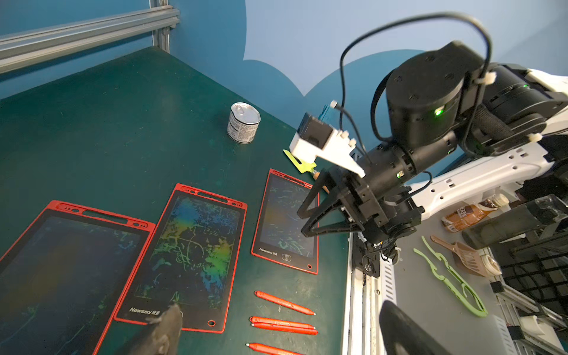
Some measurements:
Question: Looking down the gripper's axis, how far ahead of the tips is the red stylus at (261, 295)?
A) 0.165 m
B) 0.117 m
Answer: A)

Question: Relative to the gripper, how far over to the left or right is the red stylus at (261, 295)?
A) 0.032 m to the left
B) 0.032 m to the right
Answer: A)

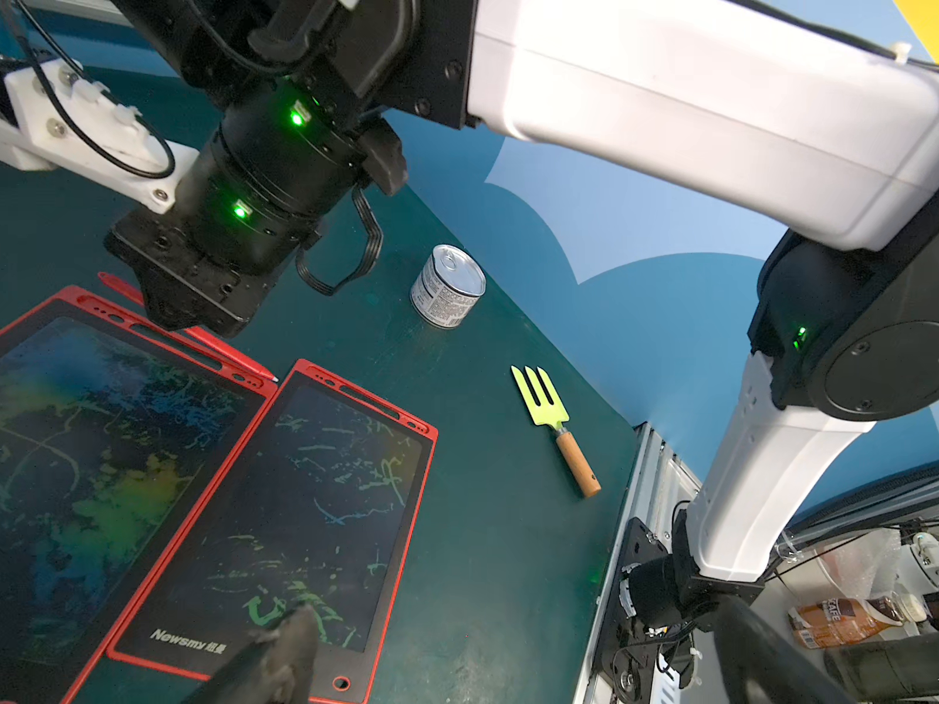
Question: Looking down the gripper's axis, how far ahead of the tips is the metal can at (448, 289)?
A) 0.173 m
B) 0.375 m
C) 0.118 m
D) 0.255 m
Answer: B)

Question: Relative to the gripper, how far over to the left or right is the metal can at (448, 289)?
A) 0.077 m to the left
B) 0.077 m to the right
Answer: A)

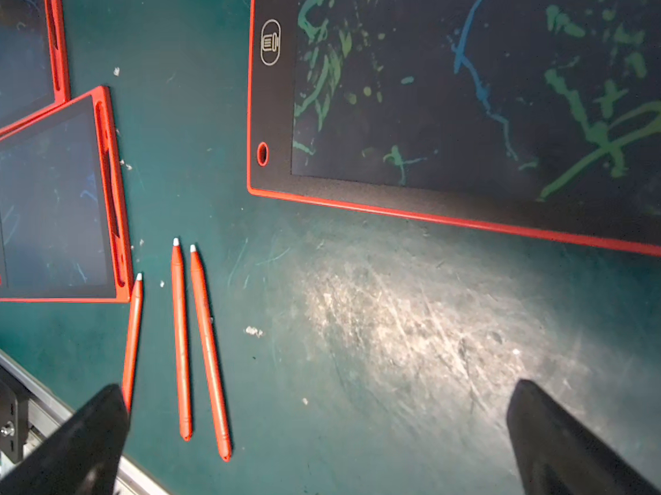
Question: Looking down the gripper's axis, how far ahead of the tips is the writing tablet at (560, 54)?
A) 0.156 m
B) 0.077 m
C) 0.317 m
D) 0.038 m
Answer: B)

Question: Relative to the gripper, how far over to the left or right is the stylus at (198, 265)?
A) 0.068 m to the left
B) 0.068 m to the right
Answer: A)

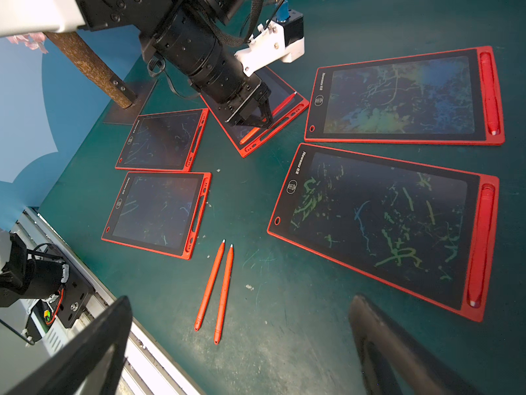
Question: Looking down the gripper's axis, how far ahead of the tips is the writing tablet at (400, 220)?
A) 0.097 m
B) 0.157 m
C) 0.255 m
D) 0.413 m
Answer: B)

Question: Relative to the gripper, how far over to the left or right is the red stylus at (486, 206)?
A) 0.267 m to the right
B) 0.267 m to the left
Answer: A)

